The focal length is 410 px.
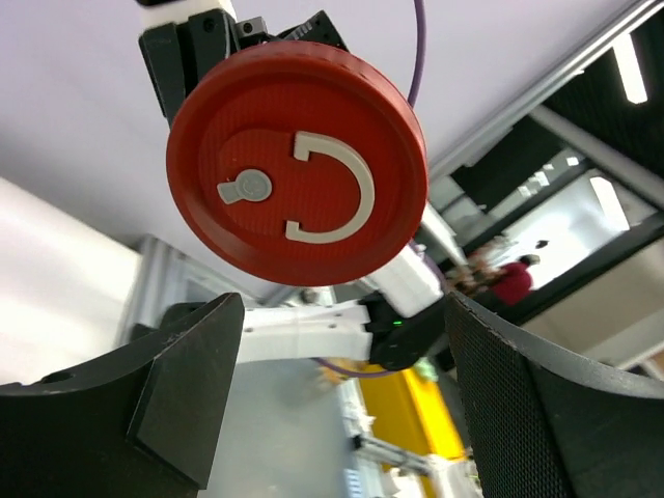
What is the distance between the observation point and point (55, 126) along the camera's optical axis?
60.6 cm

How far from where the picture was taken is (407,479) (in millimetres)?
889

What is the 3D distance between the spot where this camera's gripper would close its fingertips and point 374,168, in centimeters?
6.0

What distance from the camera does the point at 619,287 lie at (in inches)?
149.44

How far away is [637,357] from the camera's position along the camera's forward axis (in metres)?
3.602

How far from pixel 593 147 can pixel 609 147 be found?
5.08 inches

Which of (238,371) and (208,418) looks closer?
(208,418)

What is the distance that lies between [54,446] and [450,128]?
2.494ft

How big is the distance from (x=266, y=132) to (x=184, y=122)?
32 mm

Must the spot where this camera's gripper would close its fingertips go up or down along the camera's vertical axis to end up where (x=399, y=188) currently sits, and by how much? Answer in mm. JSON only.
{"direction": "up", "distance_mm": 46}

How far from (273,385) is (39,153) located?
552 millimetres

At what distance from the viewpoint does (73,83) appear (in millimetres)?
577

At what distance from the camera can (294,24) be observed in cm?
58.2

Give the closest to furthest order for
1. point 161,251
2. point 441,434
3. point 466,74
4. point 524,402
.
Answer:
1. point 524,402
2. point 466,74
3. point 161,251
4. point 441,434

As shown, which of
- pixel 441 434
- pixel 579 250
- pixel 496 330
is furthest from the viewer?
pixel 579 250

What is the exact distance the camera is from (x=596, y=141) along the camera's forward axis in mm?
3928

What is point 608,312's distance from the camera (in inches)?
149.57

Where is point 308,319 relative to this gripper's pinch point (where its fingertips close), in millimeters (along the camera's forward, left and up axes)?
(358, 37, -67)

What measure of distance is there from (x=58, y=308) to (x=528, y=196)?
4483 mm

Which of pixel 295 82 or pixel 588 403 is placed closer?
pixel 588 403

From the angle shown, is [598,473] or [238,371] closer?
[598,473]

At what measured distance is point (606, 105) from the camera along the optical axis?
3.552 metres

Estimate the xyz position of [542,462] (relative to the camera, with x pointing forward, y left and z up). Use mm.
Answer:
(74, -38, -39)

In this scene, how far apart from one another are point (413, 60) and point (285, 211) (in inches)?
22.28

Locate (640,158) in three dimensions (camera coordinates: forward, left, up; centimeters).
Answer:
(364.4, -276.0, 83.2)

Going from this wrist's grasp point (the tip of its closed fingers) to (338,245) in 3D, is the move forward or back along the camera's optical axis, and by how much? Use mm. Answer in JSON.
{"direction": "forward", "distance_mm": 50}

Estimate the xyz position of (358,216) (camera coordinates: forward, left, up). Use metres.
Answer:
(0.183, -0.010, 0.015)
